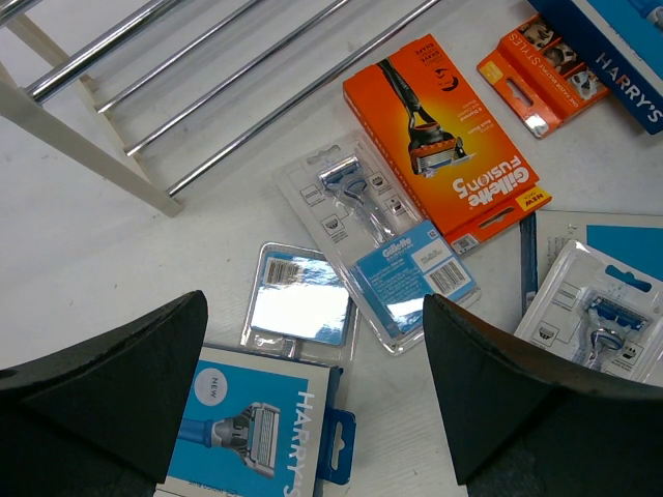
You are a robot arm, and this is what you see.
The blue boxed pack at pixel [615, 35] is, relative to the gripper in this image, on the right.
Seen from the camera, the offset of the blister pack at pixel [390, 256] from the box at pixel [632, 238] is 0.197 meters left, 0.014 meters down and 0.011 meters forward.
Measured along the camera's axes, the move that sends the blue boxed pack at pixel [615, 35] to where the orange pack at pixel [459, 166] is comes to 0.124 meters left, 0.104 meters down and 0.024 meters forward.
